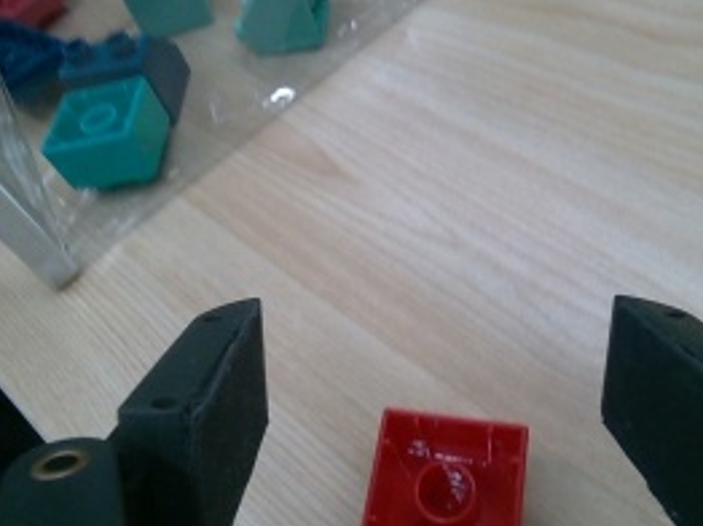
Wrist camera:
(1) If they were matching objects, which would take up fewer pixels in this wrist-camera shot, the square red plastic brick at (446,476) or the teal block at (108,138)?
[a] the teal block
[b] the square red plastic brick
Solution: a
(2) Once the picture is given a quarter turn to the right, is the teal block at (108,138) positioned higher or lower than the square red plastic brick at (446,476)?
[a] higher
[b] lower
Solution: a
(3) If the bright red block at (25,1) and the square red plastic brick at (446,476) were slid sideways until both sat on one line of sight from the camera, which would block the view of the other, the square red plastic brick at (446,476) or the bright red block at (25,1)?
[a] the bright red block
[b] the square red plastic brick
Solution: b
(4) Suppose this photo were printed on window glass so it reads correctly from indoors. Seen from outdoors, is the square red plastic brick at (446,476) to the left or right of the teal block at (108,138)?
[a] right
[b] left
Solution: b
(5) If the camera had to dodge the bright red block at (25,1), which way should it dodge, left or right?
[a] right
[b] left
Solution: a
